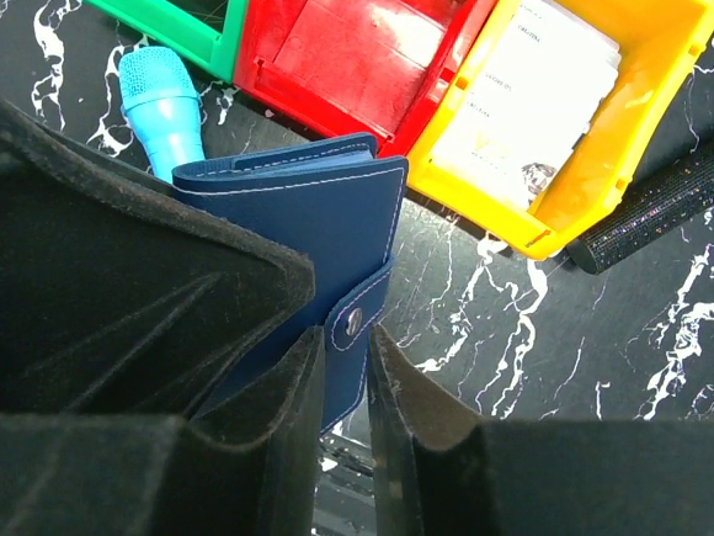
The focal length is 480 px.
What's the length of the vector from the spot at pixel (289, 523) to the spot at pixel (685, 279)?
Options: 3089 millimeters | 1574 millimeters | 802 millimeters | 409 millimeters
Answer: 409 millimeters
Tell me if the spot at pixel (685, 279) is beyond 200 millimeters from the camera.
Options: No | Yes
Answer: Yes
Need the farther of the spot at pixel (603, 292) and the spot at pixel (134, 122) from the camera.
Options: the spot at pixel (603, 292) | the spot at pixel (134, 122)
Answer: the spot at pixel (603, 292)
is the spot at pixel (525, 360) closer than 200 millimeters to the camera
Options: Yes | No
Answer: No
